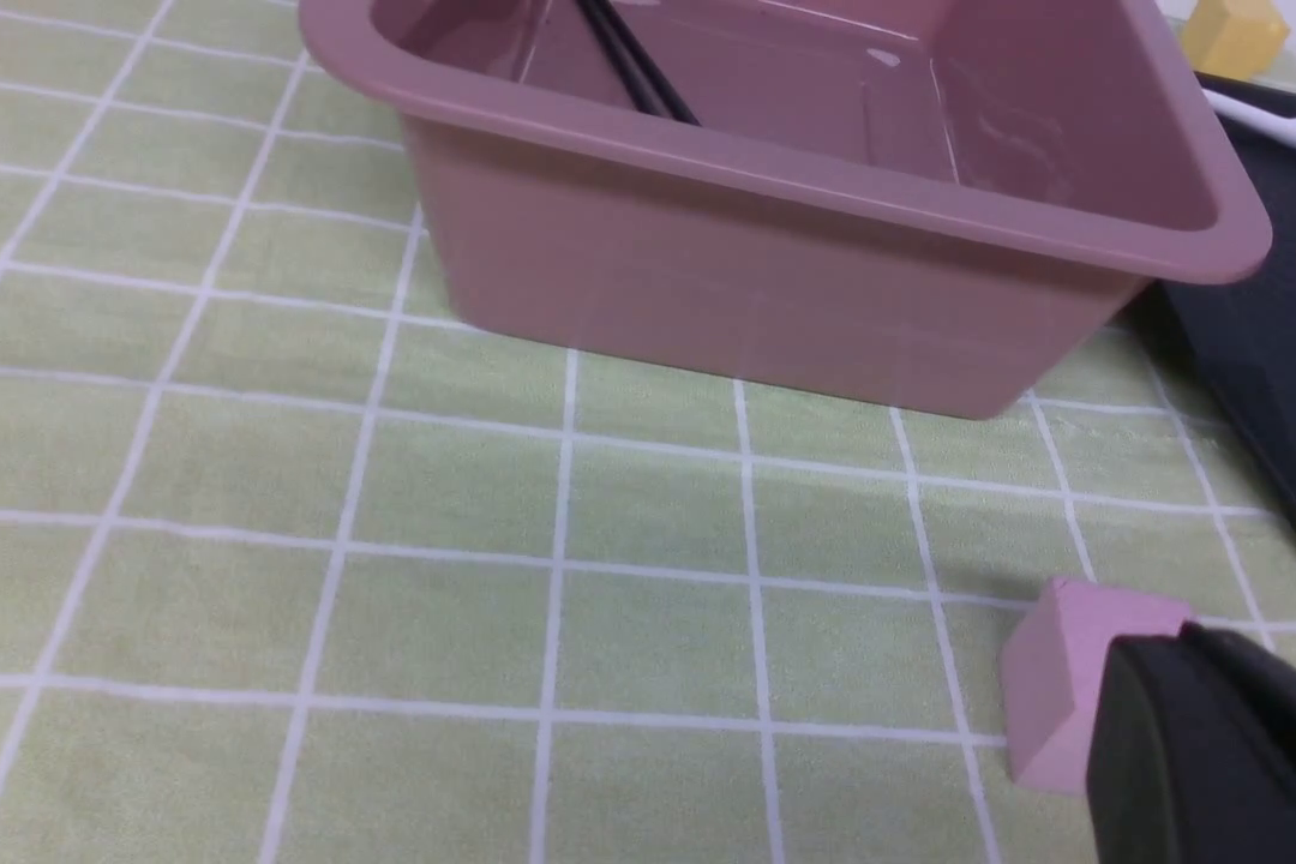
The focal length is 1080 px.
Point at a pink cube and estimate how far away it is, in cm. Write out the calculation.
Position in the image: (1065, 689)
Edge pixels: (1010, 771), (1123, 588)
Size in the image = √((1123 - 1010)² + (771 - 588)²) = 215 px
Actual size ≈ 4.8 cm
Distance from the camera = focal length × actual size / size in the image = 1080 × 4.8 / 215 = 24.1 cm
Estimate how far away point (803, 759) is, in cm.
23.4
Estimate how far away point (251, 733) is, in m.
0.21
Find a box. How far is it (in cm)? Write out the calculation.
Position in the image: (759, 277)
Edge pixels: (424, 210), (1264, 210)
Size in the image = 1264 - 424 = 840 px
Actual size ≈ 20.1 cm
Distance from the camera = focal length × actual size / size in the image = 1080 × 20.1 / 840 = 25.8 cm
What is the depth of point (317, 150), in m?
0.34
